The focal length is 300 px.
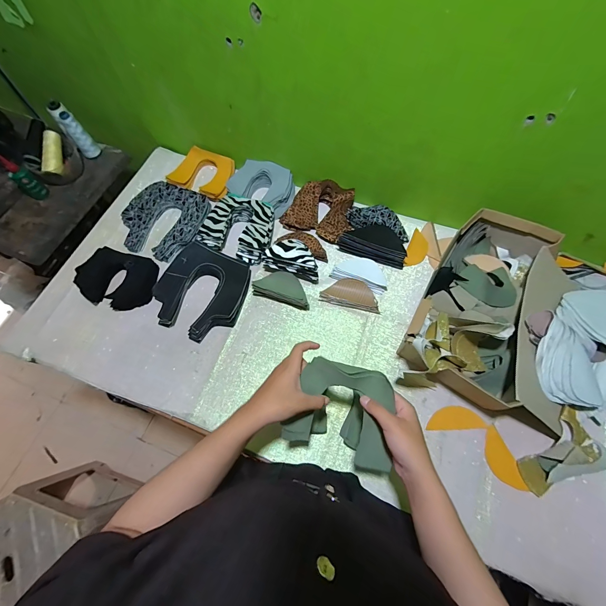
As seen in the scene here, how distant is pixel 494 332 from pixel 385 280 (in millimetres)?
221

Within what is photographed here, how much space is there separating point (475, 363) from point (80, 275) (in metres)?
0.81

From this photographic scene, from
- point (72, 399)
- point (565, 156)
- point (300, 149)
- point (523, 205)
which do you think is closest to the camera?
point (565, 156)

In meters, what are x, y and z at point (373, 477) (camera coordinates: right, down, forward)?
(0.119, 0.296, 0.505)

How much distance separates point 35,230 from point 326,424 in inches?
32.36

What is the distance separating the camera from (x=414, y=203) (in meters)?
0.67

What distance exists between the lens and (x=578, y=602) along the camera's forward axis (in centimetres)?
43.7

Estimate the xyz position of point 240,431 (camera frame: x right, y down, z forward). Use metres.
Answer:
(-0.078, 0.158, 0.368)

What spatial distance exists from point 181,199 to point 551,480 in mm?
914

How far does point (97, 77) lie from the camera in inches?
29.65

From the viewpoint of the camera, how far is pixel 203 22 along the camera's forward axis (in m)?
0.50

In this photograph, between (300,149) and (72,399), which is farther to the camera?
(72,399)

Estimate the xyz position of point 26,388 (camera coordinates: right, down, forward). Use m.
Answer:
(-1.192, 0.367, 1.289)

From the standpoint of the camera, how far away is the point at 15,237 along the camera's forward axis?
0.70 meters

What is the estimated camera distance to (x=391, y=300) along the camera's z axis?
0.63 m

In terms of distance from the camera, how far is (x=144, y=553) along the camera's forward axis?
202 millimetres

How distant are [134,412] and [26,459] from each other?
16.41 inches

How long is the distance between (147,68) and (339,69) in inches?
16.94

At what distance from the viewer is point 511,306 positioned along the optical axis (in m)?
0.57

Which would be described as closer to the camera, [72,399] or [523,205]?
[523,205]

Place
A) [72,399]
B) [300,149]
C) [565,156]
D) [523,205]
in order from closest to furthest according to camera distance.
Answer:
[565,156], [523,205], [300,149], [72,399]

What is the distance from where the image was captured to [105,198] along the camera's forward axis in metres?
0.83
